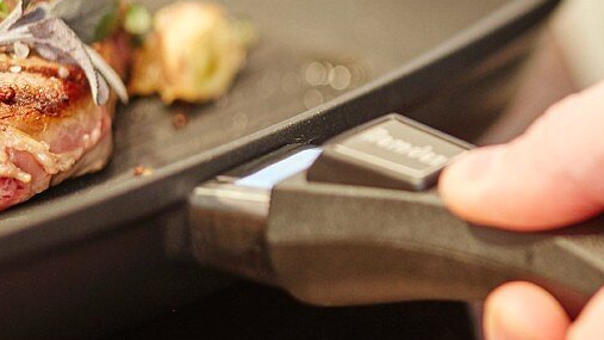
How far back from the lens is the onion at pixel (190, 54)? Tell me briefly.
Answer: The camera sees the onion at pixel (190, 54) at a depth of 543mm.
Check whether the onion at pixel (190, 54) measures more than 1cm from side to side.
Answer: yes
